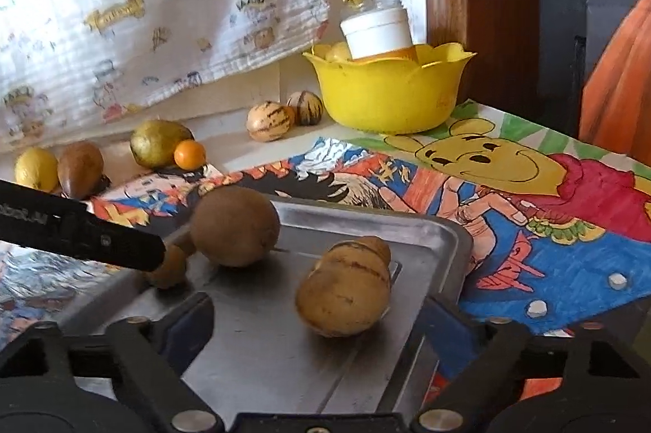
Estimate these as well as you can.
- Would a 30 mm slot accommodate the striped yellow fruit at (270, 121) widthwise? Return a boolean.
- false
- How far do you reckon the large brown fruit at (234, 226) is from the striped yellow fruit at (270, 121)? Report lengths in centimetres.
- around 25.9 cm
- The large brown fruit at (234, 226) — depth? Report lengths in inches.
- around 10.1 in
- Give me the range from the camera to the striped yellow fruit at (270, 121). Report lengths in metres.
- around 0.491 m
